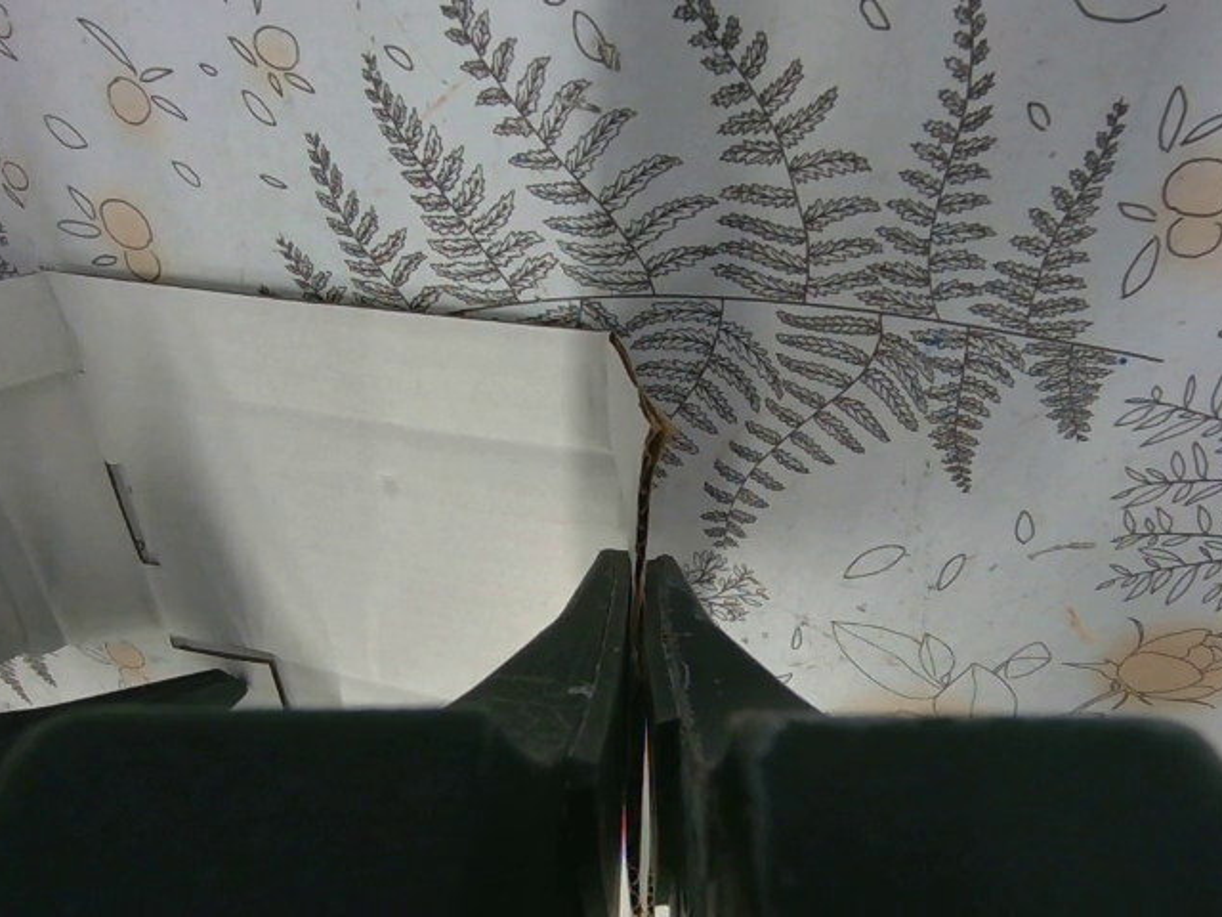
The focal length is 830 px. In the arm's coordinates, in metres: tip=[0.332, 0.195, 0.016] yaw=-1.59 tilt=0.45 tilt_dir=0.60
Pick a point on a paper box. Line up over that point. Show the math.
Paper box: at (323, 486)
Where the gripper would land: (658, 529)
Offset right in the picture ≈ -0.075 m
Offset up in the picture ≈ -0.001 m
Picture right, in the arm's axes = (cos(yaw), sin(yaw)) = (cos(-1.59), sin(-1.59)) = (-0.019, -1.000)
Picture up, in the arm's axes = (-sin(yaw), cos(yaw)) = (1.000, -0.019)
Move = offset right × picture right + offset up × picture up = -0.075 × (-0.019, -1.000) + (-0.001) × (1.000, -0.019) = (0.000, 0.075) m
Goal = tip + move = (0.332, 0.195) + (0.000, 0.075) = (0.332, 0.270) m
Distance to move = √(0.000² + 0.075²) = 0.075 m
Lined up before the move (within 0.02 m)? 0.075 ≥ 0.02, so no
